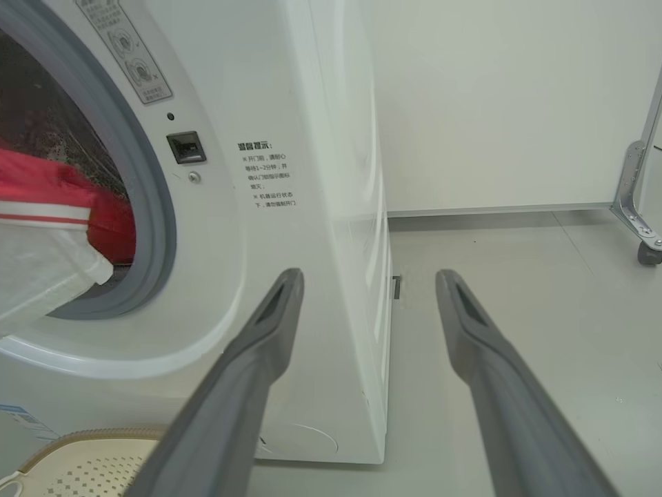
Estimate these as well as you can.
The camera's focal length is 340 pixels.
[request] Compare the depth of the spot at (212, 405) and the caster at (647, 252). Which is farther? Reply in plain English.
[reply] The caster at (647, 252) is farther.
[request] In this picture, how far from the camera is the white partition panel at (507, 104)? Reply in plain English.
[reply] It's roughly 70.8 centimeters from the lens.
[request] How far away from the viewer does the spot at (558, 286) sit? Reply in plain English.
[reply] 69.7 centimeters from the camera.
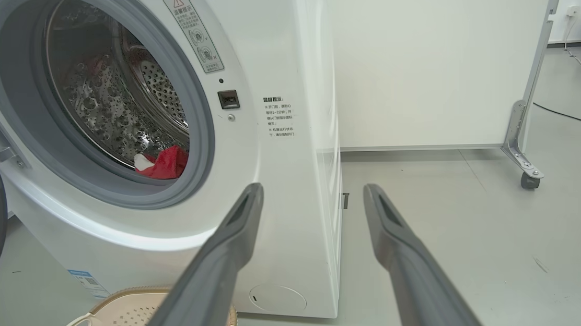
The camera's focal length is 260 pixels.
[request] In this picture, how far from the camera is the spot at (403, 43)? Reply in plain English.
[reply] It's roughly 74.6 centimeters from the lens.
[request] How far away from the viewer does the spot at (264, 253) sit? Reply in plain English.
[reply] 40.3 centimeters from the camera.
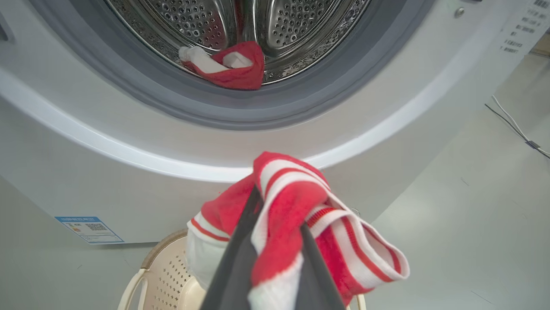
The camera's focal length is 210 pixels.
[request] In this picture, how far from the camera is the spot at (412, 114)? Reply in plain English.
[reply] It's roughly 24.1 centimeters from the lens.
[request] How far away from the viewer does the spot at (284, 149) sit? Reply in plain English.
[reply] 27.3 centimeters from the camera.
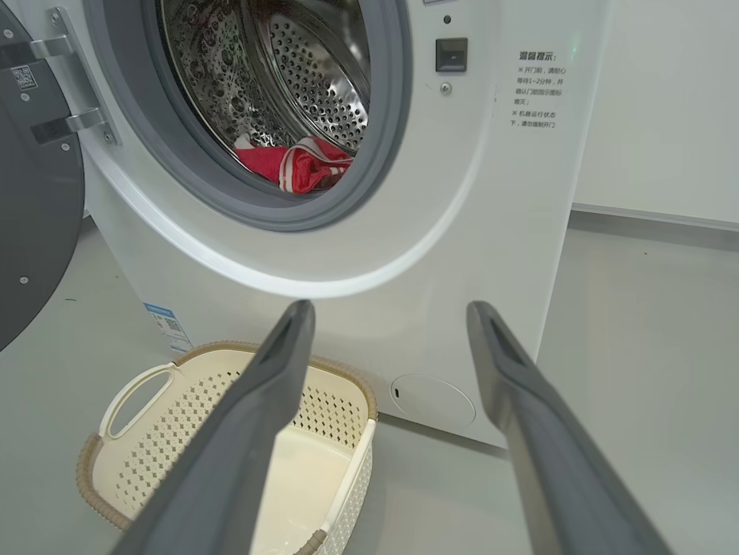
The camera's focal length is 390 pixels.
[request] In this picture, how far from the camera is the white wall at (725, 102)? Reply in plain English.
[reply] It's roughly 66.9 centimeters from the lens.
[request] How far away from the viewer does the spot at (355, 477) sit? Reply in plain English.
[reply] 34.6 centimeters from the camera.
